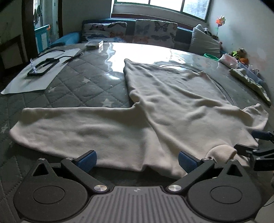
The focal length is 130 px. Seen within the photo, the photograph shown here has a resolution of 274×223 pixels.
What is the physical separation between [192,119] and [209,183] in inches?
7.18

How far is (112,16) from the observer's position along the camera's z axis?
59.30 inches

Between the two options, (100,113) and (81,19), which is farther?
(81,19)

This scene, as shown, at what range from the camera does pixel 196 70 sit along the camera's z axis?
0.416 m

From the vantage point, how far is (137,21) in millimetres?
1371

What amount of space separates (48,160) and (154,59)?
420mm

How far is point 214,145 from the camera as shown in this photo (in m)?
0.189

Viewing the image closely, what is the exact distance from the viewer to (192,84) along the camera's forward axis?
0.326 meters

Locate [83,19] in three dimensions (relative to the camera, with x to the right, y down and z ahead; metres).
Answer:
(-0.819, -1.529, 1.313)

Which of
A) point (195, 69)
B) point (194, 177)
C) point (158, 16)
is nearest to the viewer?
point (194, 177)

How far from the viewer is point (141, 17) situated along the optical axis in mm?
1605

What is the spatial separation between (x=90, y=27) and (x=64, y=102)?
1714 millimetres

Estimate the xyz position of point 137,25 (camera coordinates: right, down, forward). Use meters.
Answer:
(-0.021, -1.330, 1.409)

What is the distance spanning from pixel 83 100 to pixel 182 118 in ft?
0.629

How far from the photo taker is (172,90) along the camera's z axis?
0.288 metres

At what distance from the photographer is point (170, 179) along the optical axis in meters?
0.153

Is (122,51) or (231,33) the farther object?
(231,33)
